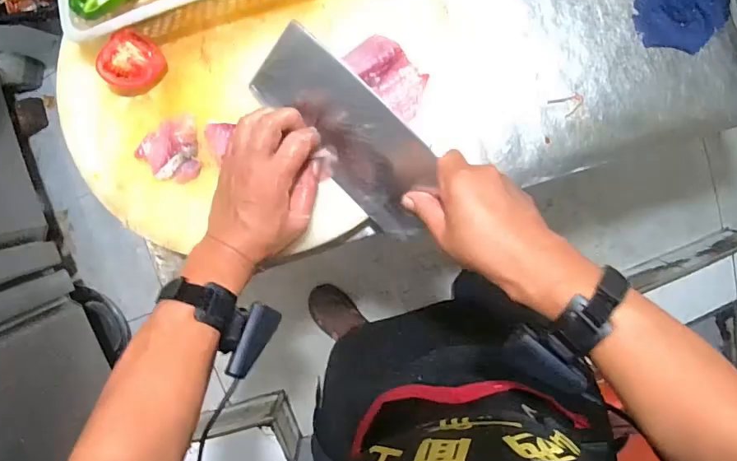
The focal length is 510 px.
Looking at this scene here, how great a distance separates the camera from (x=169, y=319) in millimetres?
373

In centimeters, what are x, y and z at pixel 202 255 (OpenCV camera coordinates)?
(-14.6, 2.1, 43.1)

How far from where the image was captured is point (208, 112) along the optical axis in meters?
0.474

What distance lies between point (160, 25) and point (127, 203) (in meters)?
0.193

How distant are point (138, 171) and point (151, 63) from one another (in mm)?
113

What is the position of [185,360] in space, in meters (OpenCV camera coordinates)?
(-0.135, 0.094, 0.348)

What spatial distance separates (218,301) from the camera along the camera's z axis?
0.396m

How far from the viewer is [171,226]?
1.583 feet

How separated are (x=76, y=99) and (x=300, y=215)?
28.7 centimetres

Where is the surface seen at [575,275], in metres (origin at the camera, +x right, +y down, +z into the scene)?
(0.145, 0.028, 0.332)

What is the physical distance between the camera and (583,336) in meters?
0.322

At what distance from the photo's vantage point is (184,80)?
47.3cm

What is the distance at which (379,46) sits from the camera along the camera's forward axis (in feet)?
1.495

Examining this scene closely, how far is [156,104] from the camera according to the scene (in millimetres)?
474

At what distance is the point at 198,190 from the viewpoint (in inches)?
18.78
